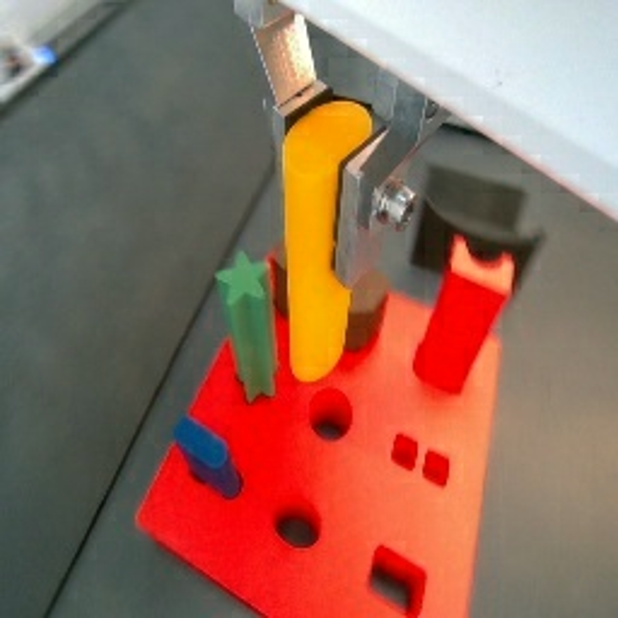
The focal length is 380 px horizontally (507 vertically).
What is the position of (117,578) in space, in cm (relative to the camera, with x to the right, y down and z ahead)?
(-14.9, 16.2, 30.2)

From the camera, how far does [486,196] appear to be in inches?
18.42

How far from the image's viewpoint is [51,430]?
30.4cm

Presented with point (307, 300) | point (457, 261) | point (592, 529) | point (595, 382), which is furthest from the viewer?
point (595, 382)

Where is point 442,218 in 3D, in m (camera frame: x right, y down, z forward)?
(0.149, -0.074, 0.398)

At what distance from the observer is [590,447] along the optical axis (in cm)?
34.6

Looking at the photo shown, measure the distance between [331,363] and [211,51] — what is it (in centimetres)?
40.5

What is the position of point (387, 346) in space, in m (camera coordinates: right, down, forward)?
(0.077, 0.023, 0.340)

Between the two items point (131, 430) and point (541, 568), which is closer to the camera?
point (541, 568)

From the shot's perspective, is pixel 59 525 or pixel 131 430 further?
pixel 131 430

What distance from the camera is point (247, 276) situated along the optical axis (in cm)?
24.7

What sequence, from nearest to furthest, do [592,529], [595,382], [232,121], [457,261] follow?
[457,261] → [592,529] → [595,382] → [232,121]

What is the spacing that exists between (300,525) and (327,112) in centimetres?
25.2

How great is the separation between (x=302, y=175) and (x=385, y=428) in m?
0.22

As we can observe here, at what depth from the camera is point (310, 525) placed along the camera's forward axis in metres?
0.30

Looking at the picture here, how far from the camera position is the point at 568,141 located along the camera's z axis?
6.0cm

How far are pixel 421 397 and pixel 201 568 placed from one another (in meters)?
0.20

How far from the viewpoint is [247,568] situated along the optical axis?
260 millimetres

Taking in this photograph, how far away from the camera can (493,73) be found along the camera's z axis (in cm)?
6.4

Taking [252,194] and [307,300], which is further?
[252,194]

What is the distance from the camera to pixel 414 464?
299 mm

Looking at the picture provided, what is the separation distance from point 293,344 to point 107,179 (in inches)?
10.72

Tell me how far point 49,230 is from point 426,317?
13.41 inches
